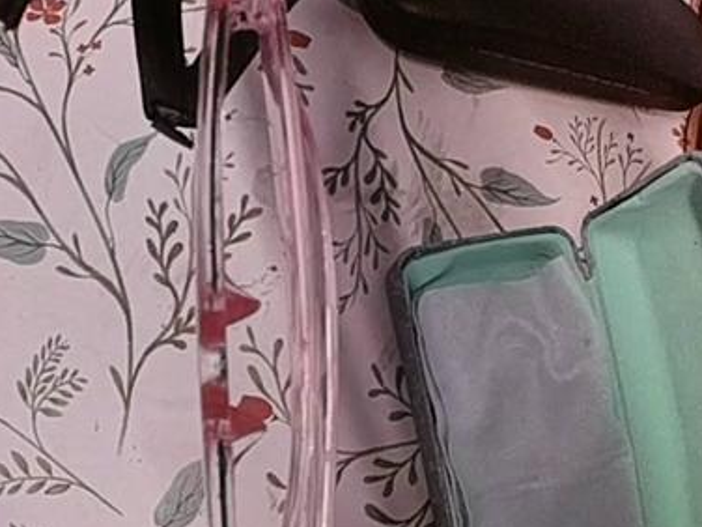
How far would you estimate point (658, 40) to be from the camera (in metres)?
0.225

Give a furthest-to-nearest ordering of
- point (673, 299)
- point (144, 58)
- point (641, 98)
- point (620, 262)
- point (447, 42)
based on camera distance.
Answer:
1. point (641, 98)
2. point (447, 42)
3. point (620, 262)
4. point (673, 299)
5. point (144, 58)

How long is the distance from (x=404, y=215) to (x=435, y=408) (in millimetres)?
66

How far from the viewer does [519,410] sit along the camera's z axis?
0.644 ft

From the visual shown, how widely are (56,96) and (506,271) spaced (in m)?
0.167

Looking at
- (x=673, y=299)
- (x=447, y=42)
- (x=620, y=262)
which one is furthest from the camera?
(x=447, y=42)

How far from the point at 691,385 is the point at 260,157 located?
152mm

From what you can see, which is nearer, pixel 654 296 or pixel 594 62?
pixel 654 296

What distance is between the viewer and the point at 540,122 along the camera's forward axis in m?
0.239

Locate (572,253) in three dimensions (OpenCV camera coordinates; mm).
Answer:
(75, -4, 207)

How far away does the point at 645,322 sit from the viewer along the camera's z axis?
180 millimetres

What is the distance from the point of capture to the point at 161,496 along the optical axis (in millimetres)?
176

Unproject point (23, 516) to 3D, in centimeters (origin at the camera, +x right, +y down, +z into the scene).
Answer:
(-9.8, 7.7, 16.4)

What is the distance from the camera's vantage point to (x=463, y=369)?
19.6 centimetres

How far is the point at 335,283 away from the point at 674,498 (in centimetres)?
12.8

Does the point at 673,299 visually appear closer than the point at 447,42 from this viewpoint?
Yes

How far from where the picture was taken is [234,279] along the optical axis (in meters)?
0.198

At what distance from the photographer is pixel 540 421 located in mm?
195

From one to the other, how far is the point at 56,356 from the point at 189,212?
0.205 ft

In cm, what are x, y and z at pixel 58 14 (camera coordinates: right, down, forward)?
(-10.7, -9.6, 21.1)

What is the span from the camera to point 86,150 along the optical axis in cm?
19.9

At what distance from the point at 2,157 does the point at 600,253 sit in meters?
0.202

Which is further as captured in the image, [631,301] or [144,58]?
[631,301]
